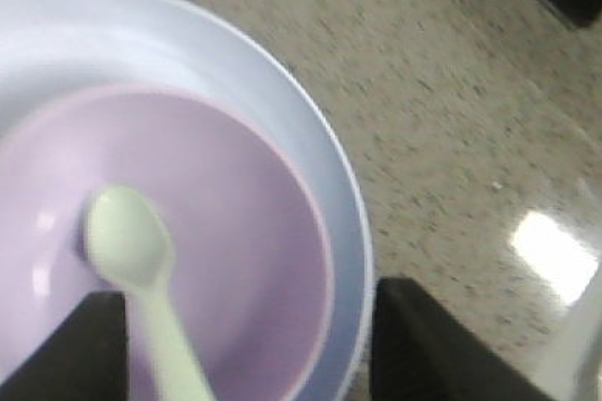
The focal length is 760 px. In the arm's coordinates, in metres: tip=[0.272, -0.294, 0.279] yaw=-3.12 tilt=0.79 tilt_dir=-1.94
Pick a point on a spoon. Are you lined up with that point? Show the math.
Spoon: at (147, 283)
Going straight down, the gripper lands at: (56, 379)
Error right in the image ≈ 0.028 m
Error up in the image ≈ 0.034 m
Image right, in the arm's axes = (cos(yaw), sin(yaw)) = (cos(-3.12), sin(-3.12)) = (-1.000, -0.022)
Image up, in the arm's axes = (-sin(yaw), cos(yaw)) = (0.022, -1.000)
Move = error right * image right + error up * image up = 0.028 * (-1.000, -0.022) + 0.034 * (0.022, -1.000) = (-0.027, -0.035) m
Goal = tip + move = (0.272, -0.294) + (-0.027, -0.035) = (0.245, -0.329) m
Length of the move = sqrt((-0.027)^2 + (-0.035)^2) = 0.044 m
Lined up (within 0.02 m)? 0.044 >= 0.02, so no
